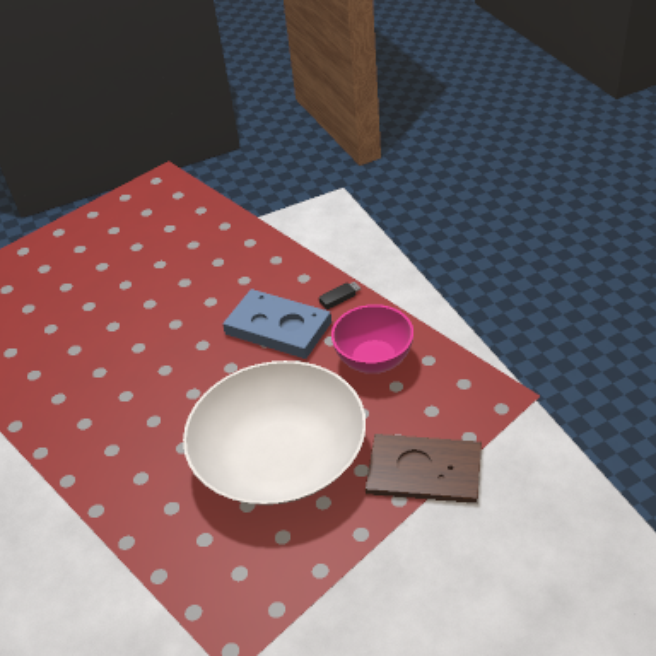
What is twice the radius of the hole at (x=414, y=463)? 34mm
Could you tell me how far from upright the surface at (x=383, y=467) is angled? 90°
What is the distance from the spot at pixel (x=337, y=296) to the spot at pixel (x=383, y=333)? 84mm
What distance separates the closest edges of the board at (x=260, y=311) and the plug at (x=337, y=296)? 16mm
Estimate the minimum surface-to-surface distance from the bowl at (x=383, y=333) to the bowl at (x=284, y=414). 26mm
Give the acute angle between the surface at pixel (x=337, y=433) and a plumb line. 55°
